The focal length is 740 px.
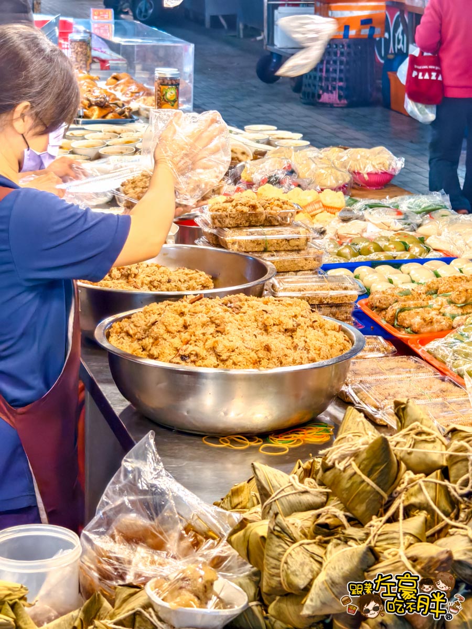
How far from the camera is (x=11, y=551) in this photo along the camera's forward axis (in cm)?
122

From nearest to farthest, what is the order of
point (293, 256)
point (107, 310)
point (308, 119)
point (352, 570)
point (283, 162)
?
point (352, 570)
point (107, 310)
point (293, 256)
point (283, 162)
point (308, 119)

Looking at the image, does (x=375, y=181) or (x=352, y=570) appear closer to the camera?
(x=352, y=570)

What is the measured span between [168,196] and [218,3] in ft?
56.1

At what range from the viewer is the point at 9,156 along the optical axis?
1.68 metres

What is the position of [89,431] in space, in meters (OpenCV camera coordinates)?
(-0.49, 0.39, 2.48)

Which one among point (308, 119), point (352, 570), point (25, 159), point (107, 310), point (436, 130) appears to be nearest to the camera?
point (352, 570)

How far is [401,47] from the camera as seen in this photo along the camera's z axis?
10.6 m

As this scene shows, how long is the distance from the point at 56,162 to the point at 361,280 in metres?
1.33

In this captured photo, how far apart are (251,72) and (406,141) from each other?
17.5ft

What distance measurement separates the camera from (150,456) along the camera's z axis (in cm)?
135

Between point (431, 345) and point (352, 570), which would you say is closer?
point (352, 570)

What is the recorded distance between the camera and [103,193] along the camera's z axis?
11.6 feet

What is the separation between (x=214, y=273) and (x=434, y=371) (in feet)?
2.88

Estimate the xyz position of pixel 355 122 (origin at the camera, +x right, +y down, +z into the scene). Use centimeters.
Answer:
(184, -295, 1145)

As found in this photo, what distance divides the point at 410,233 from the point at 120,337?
231 centimetres

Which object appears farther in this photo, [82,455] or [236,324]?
[82,455]

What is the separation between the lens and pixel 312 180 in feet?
14.2

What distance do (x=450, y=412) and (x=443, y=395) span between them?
110mm

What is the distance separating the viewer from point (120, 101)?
20.4ft

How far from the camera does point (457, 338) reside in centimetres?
242

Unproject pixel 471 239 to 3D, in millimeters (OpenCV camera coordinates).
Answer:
(1139, -364, 3607)

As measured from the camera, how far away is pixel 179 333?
1.85 metres
